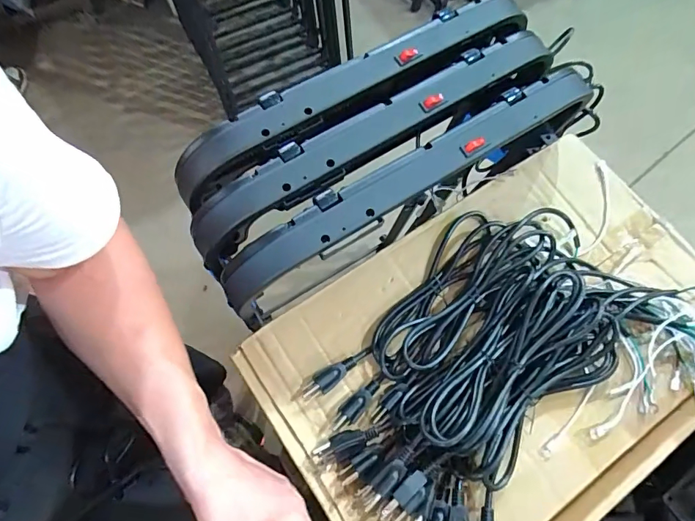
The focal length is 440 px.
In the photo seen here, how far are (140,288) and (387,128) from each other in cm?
28.8

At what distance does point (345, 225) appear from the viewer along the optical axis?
16.15 inches

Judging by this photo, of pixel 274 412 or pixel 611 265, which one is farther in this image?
pixel 611 265

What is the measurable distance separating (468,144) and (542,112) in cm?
9.5

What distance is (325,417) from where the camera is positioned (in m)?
0.487

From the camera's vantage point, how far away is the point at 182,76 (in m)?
1.839

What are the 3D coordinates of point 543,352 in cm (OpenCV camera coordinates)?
(20.8, 9.7, 46.2)

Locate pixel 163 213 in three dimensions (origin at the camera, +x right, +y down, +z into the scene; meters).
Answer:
(-0.629, -0.159, 1.512)

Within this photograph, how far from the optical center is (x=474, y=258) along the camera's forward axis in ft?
1.808

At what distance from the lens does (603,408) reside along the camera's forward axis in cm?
47.9

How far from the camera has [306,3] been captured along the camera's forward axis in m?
2.066

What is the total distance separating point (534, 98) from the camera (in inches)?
18.34

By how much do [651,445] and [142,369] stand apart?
0.511 meters

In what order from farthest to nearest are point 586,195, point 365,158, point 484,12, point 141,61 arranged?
point 141,61
point 586,195
point 484,12
point 365,158

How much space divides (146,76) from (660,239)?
1.940m

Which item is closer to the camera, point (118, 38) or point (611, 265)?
point (611, 265)

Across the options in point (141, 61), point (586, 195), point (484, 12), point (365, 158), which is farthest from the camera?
point (141, 61)

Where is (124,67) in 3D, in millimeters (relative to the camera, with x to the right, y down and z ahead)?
(-941, -815, 1887)

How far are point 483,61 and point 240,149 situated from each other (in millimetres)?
279

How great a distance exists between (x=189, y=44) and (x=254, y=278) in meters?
1.817

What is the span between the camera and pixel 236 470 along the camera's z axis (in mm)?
371

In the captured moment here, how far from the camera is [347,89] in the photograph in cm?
46.8

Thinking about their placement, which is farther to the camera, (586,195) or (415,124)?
(586,195)
